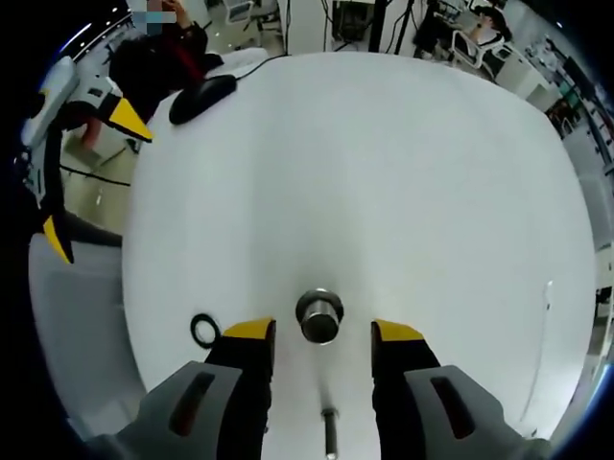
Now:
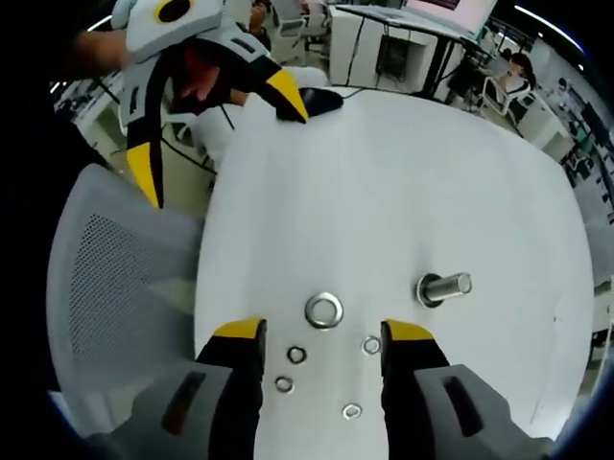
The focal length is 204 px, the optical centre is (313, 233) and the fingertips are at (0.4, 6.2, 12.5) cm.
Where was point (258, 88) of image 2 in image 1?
[110, 124]
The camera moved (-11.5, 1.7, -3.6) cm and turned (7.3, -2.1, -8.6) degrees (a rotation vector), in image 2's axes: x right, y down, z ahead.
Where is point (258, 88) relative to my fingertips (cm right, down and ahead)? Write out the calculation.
In image 1: (110, 124)
Lens distortion: too large to triangulate
Estimated depth ≈ 13.2 cm
Right of the camera ≈ -4.5 cm
Down from the camera ≈ -11.9 cm
From the fingertips = (right, down, depth) − fingertips = (-4.5, -11.9, 13.2) − (0.4, 6.2, 12.5) = (-4.9, -18.1, 0.7) cm
If I closed now, would that point be between the fingertips? no
